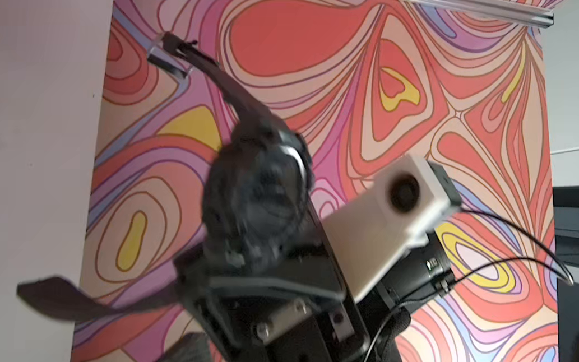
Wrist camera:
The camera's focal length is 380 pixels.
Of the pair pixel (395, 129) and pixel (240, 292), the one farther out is pixel (395, 129).
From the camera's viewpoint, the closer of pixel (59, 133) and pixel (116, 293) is pixel (59, 133).
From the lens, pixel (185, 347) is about 10.3 cm away.
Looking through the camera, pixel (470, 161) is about 77.8 cm away.
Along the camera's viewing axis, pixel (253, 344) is 21.3 cm out.
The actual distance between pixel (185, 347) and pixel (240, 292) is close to 7.1 cm.
